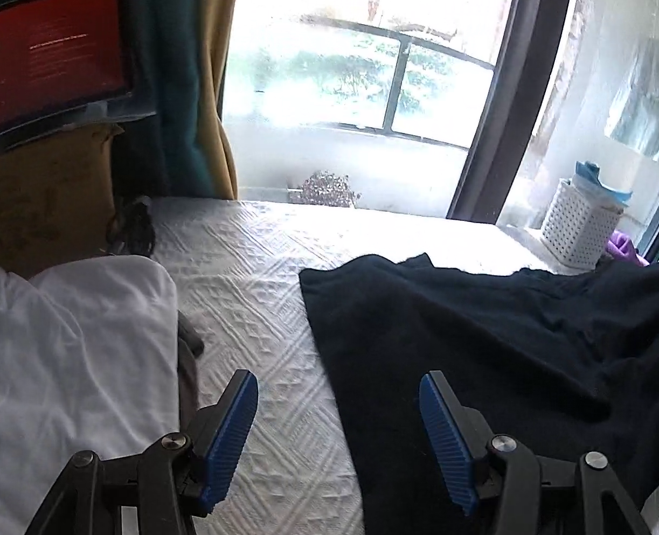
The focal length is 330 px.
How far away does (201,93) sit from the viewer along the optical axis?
0.28 meters

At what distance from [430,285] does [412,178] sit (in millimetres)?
1722

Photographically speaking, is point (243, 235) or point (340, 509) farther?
point (243, 235)

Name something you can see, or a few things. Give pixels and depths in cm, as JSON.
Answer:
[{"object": "white textured bed cover", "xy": [267, 281], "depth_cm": 29.2}]

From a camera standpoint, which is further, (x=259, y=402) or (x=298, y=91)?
(x=298, y=91)

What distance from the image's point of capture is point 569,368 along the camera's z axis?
0.23 meters

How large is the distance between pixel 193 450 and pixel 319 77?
6.008 ft

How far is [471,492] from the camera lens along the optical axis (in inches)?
2.32

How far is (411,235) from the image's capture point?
0.41 metres

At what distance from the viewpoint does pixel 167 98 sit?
27.5 cm

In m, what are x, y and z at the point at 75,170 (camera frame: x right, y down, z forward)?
(-0.214, -0.087, 0.211)

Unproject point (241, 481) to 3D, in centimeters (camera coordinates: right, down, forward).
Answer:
(-5.1, 11.9, 15.3)

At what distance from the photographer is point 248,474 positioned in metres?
0.16

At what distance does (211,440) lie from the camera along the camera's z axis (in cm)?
7.4

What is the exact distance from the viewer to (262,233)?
1.174 feet

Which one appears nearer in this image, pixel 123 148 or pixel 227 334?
pixel 227 334

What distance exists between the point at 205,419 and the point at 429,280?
0.837 feet

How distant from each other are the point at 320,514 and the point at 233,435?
0.11 meters
